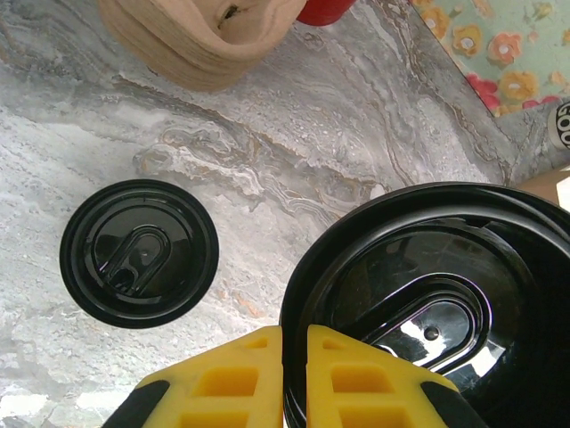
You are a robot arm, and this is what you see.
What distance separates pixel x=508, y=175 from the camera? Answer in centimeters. 43 cm
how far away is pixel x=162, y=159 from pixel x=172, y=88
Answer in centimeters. 6 cm
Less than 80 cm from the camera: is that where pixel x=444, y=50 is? yes
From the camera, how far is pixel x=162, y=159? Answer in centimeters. 27 cm
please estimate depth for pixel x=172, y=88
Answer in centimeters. 28 cm
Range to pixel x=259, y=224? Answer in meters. 0.30 m
